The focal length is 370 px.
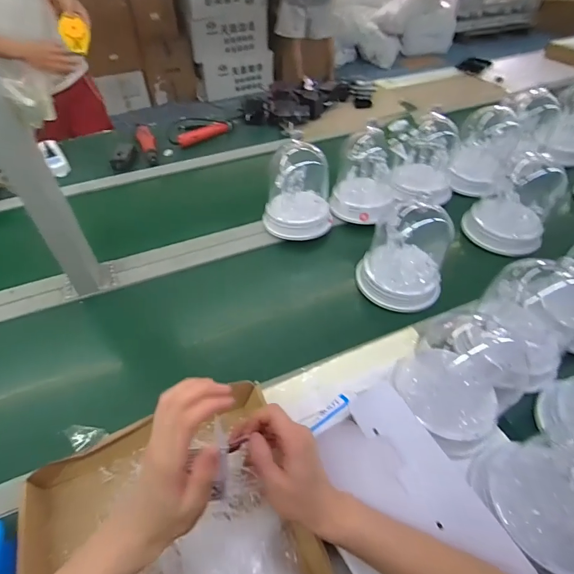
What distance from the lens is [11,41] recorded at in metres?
1.134

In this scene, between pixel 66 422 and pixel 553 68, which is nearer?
pixel 66 422

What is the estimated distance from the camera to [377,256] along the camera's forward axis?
69.5 cm

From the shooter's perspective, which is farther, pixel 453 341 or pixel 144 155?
pixel 144 155

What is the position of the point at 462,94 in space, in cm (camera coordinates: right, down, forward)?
(59.1, -65.6, 124.6)

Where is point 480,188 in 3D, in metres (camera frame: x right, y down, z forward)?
(0.426, -0.222, 0.827)

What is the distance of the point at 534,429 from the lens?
545mm

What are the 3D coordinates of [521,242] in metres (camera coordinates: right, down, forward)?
(0.486, -0.095, 0.786)

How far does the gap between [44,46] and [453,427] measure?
1.635 m

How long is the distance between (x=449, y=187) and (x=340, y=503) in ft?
2.475

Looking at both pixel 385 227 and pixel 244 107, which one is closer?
pixel 385 227

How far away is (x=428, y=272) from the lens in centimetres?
69.3

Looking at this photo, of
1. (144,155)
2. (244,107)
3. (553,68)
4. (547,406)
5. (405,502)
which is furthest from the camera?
(553,68)

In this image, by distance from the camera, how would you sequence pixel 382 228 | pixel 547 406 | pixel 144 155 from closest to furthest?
pixel 547 406
pixel 382 228
pixel 144 155

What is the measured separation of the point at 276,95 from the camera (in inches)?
48.22

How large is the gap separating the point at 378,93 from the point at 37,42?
3.948 ft

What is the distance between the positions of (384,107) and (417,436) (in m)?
1.146

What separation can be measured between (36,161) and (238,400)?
0.475 meters

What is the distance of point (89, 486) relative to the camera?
48.0 centimetres

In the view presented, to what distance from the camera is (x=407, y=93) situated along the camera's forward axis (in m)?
1.298

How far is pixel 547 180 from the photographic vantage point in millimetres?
751

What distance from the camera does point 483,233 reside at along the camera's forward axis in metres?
0.821

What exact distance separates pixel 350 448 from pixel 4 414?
1.107 metres
